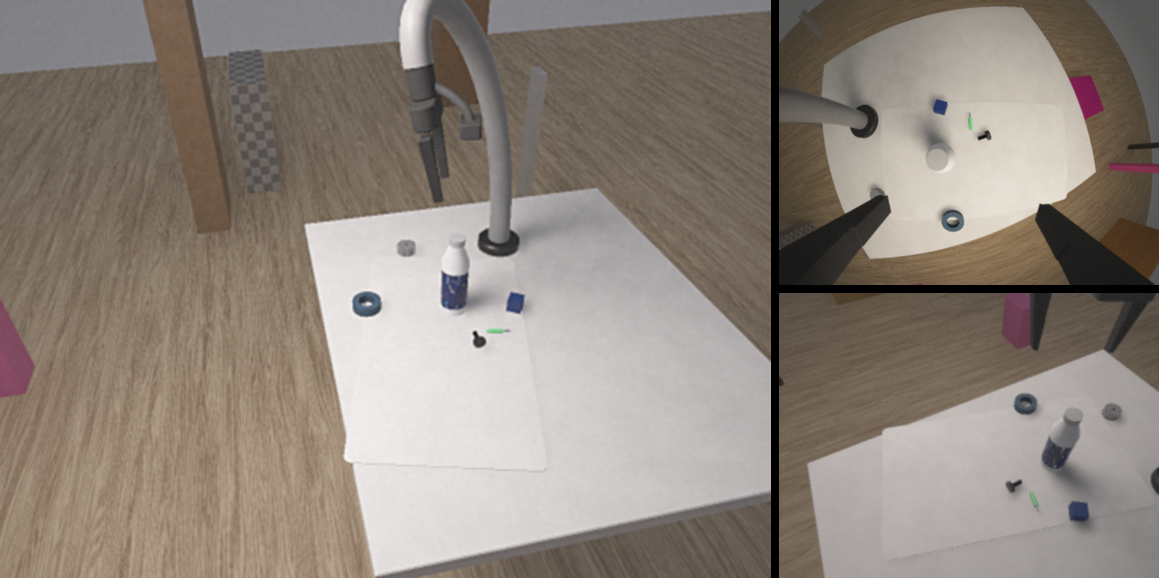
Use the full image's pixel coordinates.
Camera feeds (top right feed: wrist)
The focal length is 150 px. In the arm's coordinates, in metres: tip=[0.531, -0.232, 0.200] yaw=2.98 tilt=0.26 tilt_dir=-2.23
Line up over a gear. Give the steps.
Gear: pixel (876, 193)
Spot straight below the gripper: (955, 168)
Gap right in the image ≈ -0.202 m
Gap up in the image ≈ -0.078 m
Image right, in the arm's axes = (cos(yaw), sin(yaw)) = (cos(2.98), sin(2.98)) = (-0.987, 0.161)
Image up, in the arm's axes = (-sin(yaw), cos(yaw)) = (-0.161, -0.987)
Move = gap right × image right + gap up × image up = -0.202 × (-0.987, 0.161) + (-0.078) × (-0.161, -0.987) = (0.212, 0.044) m
Goal = tip + move = (0.531, -0.232) + (0.212, 0.044) = (0.743, -0.188) m
Distance to move = √(0.212² + 0.044²) = 0.217 m
Lined up already (within 0.02 m)? 0.217 ≥ 0.02, so no
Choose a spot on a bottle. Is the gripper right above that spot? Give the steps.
Bottle: pixel (940, 158)
Spot straight below the gripper: (955, 168)
Gap right in the image ≈ -0.023 m
Gap up in the image ≈ 0.030 m
Image right, in the arm's axes = (cos(yaw), sin(yaw)) = (cos(2.98), sin(2.98)) = (-0.987, 0.161)
Image up, in the arm's axes = (-sin(yaw), cos(yaw)) = (-0.161, -0.987)
Move = gap right × image right + gap up × image up = -0.023 × (-0.987, 0.161) + 0.030 × (-0.161, -0.987) = (0.018, -0.033) m
Goal = tip + move = (0.531, -0.232) + (0.018, -0.033) = (0.549, -0.265) m
Distance to move = √(0.018² + (-0.033)²) = 0.038 m
Lined up (within 0.02 m)? 0.038 ≥ 0.02, so no
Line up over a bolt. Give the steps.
Bolt: pixel (985, 136)
Spot straight below the gripper: (955, 168)
Gap right in the image ≈ 0.068 m
Gap up in the image ≈ 0.079 m
Image right, in the arm's axes = (cos(yaw), sin(yaw)) = (cos(2.98), sin(2.98)) = (-0.987, 0.161)
Image up, in the arm's axes = (-sin(yaw), cos(yaw)) = (-0.161, -0.987)
Move = gap right × image right + gap up × image up = 0.068 × (-0.987, 0.161) + 0.079 × (-0.161, -0.987) = (-0.080, -0.067) m
Goal = tip + move = (0.531, -0.232) + (-0.080, -0.067) = (0.451, -0.299) m
Distance to move = √((-0.080)² + (-0.067)²) = 0.104 m
Lined up already (within 0.02 m)? 0.104 ≥ 0.02, so no
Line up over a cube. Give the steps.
Cube: pixel (940, 107)
Spot straight below the gripper: (955, 168)
Gap right in the image ≈ -0.042 m
Gap up in the image ≈ 0.140 m
Image right, in the arm's axes = (cos(yaw), sin(yaw)) = (cos(2.98), sin(2.98)) = (-0.987, 0.161)
Image up, in the arm's axes = (-sin(yaw), cos(yaw)) = (-0.161, -0.987)
Move = gap right × image right + gap up × image up = -0.042 × (-0.987, 0.161) + 0.140 × (-0.161, -0.987) = (0.019, -0.145) m
Goal = tip + move = (0.531, -0.232) + (0.019, -0.145) = (0.550, -0.377) m
Distance to move = √(0.019² + (-0.145)²) = 0.146 m
Lined up already (within 0.02 m)? 0.146 ≥ 0.02, so no
